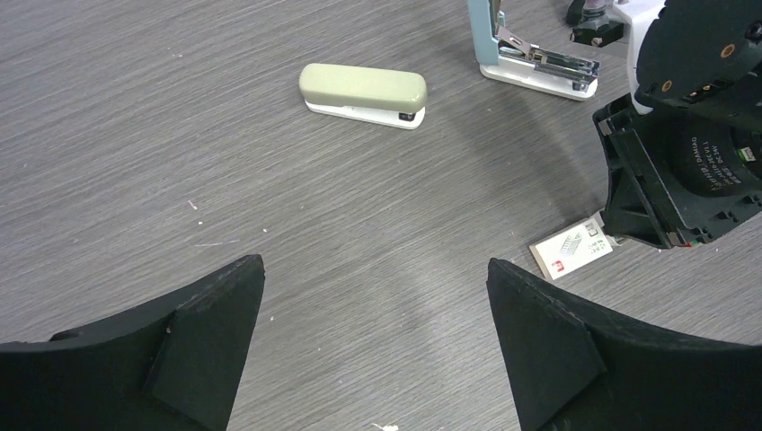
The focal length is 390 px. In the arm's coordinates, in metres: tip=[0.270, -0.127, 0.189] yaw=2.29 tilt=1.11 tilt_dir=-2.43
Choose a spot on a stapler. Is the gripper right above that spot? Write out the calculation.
Stapler: pixel (551, 72)
Where the gripper would land: (375, 289)
Offset right in the image ≈ 0.154 m
Offset up in the image ≈ 0.185 m
Image right, in the arm's axes = (cos(yaw), sin(yaw)) = (cos(2.29), sin(2.29)) = (-0.659, 0.752)
Image up, in the arm's axes = (-sin(yaw), cos(yaw)) = (-0.752, -0.659)
Move = offset right × image right + offset up × image up = 0.154 × (-0.659, 0.752) + 0.185 × (-0.752, -0.659) = (-0.241, -0.006) m
Target = tip + move = (0.270, -0.127) + (-0.241, -0.006) = (0.029, -0.133) m
Length of the move = √((-0.241)² + (-0.006)²) = 0.241 m
Lined up (within 0.02 m)? 0.241 ≥ 0.02, so no
